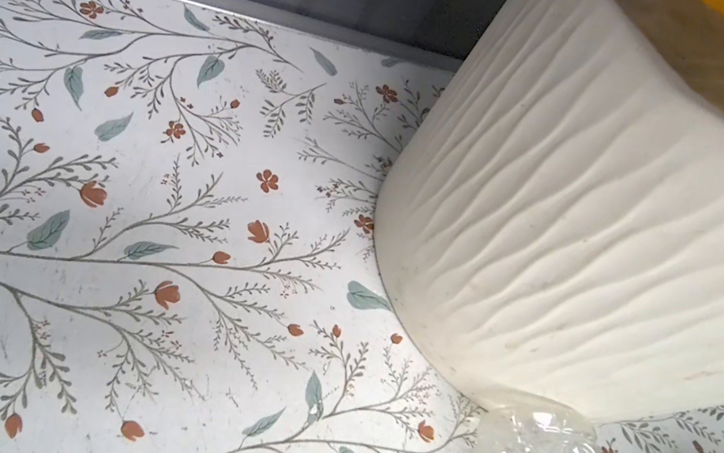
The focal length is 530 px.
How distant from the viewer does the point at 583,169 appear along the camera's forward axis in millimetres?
236

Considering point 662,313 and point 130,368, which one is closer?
point 662,313

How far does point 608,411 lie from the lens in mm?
316

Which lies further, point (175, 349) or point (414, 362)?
point (414, 362)

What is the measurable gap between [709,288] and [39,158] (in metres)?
0.33

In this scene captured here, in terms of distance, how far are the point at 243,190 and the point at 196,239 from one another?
5.0 cm

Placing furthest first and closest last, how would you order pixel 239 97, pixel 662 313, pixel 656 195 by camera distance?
pixel 239 97
pixel 662 313
pixel 656 195

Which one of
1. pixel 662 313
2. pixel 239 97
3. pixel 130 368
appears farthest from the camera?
pixel 239 97

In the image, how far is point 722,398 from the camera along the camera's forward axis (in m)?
0.28

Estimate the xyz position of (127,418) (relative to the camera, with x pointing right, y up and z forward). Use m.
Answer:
(-0.120, -0.092, 0.250)

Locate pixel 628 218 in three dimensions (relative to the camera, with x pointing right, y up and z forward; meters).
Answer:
(0.096, 0.002, 0.229)

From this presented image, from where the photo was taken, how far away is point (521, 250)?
0.885ft

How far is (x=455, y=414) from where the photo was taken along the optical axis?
0.35m

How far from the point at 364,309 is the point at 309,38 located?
0.22 metres

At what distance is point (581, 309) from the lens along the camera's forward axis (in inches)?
10.33

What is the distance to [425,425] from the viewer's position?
33.2 centimetres

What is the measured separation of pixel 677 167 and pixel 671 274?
42 mm

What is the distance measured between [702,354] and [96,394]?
0.27 m

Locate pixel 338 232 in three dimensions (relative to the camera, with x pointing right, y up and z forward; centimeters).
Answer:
(-1.9, -0.4, 37.1)

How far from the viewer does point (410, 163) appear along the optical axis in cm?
35.5

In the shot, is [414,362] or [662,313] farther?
[414,362]

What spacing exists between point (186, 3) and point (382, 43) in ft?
0.59

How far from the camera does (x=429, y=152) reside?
1.075 ft
